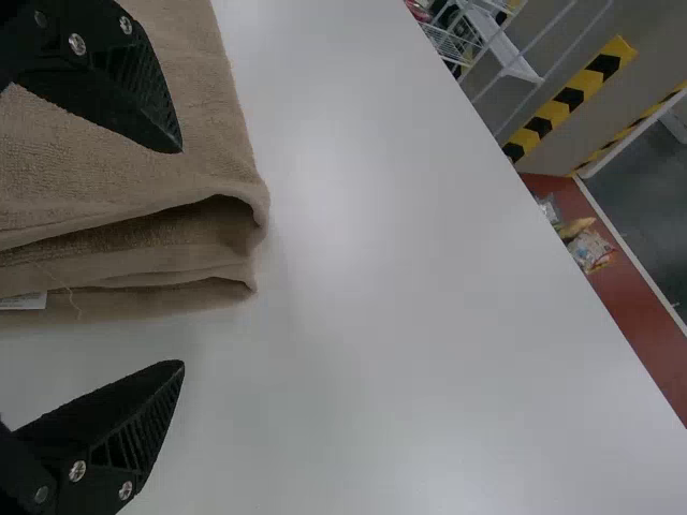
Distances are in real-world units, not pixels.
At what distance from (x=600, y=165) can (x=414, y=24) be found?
8.851 feet

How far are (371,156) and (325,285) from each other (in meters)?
0.17

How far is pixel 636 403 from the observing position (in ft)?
1.33

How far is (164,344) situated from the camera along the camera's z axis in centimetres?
23.0

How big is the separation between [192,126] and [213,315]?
0.465 feet

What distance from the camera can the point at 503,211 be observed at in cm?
48.5

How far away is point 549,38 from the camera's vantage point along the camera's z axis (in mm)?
2110

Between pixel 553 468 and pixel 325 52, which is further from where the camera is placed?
pixel 325 52

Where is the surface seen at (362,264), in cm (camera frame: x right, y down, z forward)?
(1.1, 0.8, 33.6)

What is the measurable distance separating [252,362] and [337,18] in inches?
19.31

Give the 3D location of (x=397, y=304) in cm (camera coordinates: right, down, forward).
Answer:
(3.8, 3.8, 33.0)

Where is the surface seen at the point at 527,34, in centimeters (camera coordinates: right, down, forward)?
(93.9, -115.8, 219.6)

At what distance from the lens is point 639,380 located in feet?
1.41

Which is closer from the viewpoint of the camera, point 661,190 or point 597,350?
point 597,350

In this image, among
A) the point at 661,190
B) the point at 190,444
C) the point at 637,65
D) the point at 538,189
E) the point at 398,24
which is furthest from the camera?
the point at 661,190

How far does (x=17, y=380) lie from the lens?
0.625ft

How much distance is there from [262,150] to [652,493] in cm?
43.1

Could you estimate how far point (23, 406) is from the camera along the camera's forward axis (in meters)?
0.19

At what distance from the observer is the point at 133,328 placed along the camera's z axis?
8.92 inches

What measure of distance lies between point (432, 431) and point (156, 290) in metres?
0.20

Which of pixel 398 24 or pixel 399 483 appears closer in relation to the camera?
pixel 399 483

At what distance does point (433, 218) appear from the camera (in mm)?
415

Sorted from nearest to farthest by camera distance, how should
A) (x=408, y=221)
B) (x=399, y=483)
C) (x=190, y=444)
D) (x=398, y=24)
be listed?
(x=190, y=444) → (x=399, y=483) → (x=408, y=221) → (x=398, y=24)
